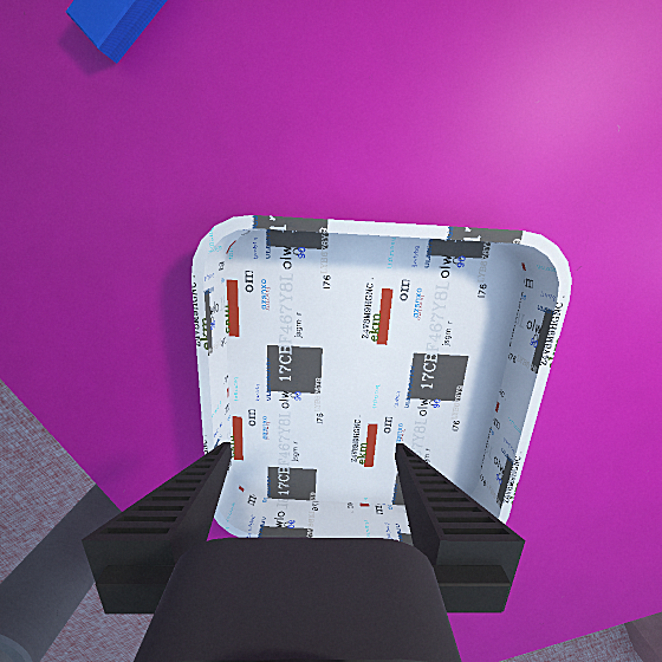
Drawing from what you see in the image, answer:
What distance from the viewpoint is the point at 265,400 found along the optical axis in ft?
0.84

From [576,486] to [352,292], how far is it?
265mm

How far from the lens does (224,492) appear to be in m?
0.25

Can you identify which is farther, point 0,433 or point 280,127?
point 0,433

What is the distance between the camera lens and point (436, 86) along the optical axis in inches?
7.66

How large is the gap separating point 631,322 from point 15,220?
448 millimetres

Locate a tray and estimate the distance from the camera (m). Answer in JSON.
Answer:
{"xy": [369, 365], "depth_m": 0.246}

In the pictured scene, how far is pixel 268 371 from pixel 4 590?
423 millimetres

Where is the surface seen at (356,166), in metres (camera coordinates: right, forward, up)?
(0.017, 0.208, 0.108)

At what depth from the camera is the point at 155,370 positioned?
252mm

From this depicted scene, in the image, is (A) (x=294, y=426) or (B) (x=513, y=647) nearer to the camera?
(A) (x=294, y=426)

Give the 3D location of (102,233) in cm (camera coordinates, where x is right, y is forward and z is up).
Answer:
(-16.0, 22.2, 6.8)

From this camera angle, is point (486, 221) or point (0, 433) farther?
point (0, 433)

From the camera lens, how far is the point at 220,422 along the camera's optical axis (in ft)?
0.78

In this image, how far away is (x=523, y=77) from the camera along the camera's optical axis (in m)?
0.19

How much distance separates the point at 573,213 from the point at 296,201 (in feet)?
0.62

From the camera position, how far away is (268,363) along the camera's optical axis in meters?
0.25

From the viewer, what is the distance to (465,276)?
0.23m
